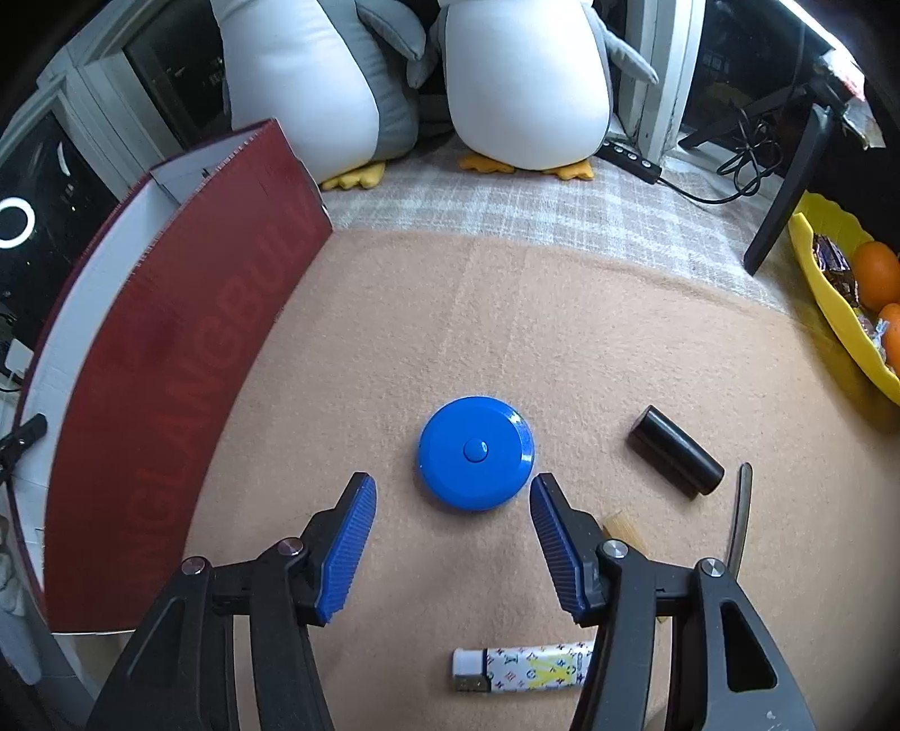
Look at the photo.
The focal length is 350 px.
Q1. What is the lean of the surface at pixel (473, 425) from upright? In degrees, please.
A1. 89

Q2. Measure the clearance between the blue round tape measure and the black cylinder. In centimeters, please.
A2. 5

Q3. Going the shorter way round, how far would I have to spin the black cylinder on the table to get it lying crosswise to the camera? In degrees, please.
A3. 44

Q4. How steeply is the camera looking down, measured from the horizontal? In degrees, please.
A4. 63

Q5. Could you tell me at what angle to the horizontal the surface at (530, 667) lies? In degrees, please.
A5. 5

